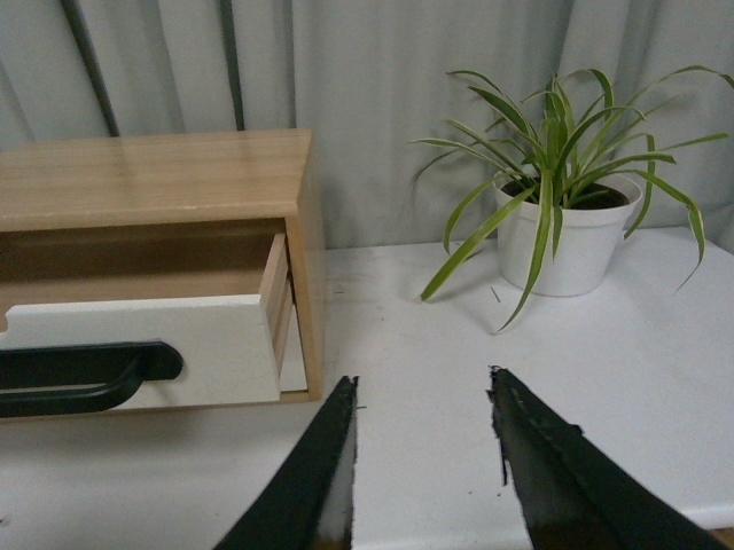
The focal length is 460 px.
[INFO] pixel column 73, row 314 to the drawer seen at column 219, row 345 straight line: 8 centimeters
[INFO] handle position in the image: column 93, row 371
